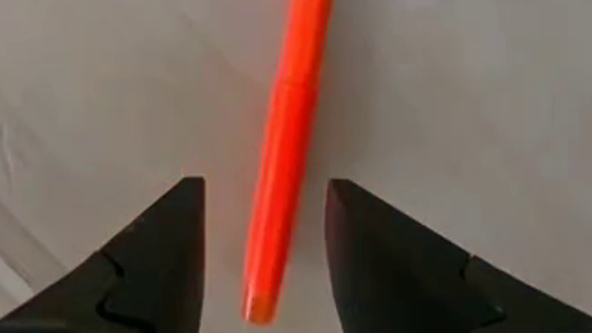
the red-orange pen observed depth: 5.9 inches.
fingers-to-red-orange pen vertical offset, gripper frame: Up 0.4 inches.
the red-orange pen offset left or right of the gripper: Right 0.3 inches.
